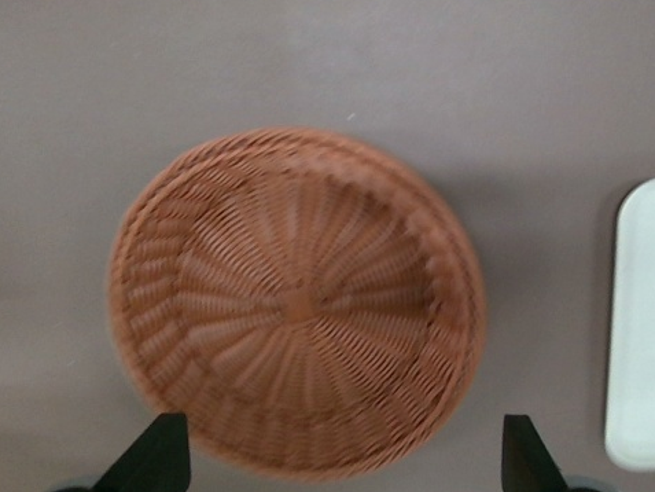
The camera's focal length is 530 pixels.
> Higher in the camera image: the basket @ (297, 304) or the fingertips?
The basket @ (297, 304) is higher in the camera image.
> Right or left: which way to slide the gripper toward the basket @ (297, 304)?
Easy: left.
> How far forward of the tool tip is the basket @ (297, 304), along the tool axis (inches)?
11.2 in more.
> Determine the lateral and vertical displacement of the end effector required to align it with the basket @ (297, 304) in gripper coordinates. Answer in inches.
It's 2.5 in to the left and 1.6 in down in the gripper's frame.
